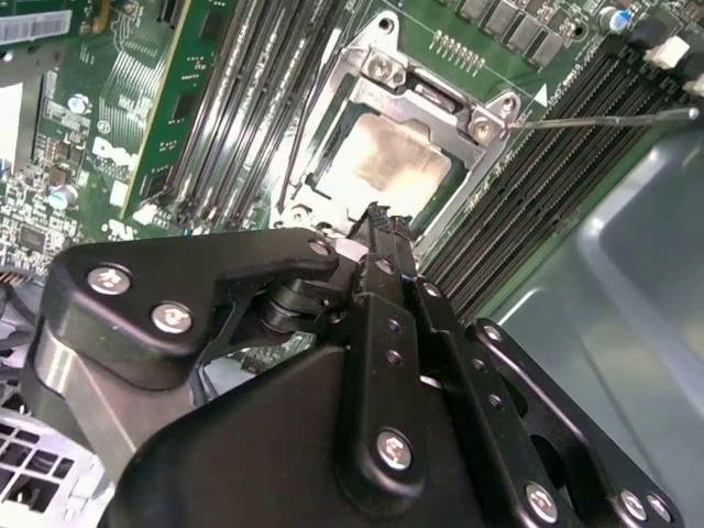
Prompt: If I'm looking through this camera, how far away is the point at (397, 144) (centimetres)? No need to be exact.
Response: The point at (397, 144) sits about 17 cm away.

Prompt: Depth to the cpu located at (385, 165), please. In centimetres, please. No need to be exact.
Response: That's 18 cm.

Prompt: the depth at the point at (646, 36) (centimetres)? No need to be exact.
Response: 14 cm or so.

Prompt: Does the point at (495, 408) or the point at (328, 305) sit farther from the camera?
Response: I'd go with the point at (328, 305).

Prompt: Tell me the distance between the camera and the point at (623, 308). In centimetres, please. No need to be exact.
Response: It's roughly 16 cm from the lens.

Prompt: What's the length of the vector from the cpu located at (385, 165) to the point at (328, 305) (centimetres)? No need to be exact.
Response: They're about 8 cm apart.

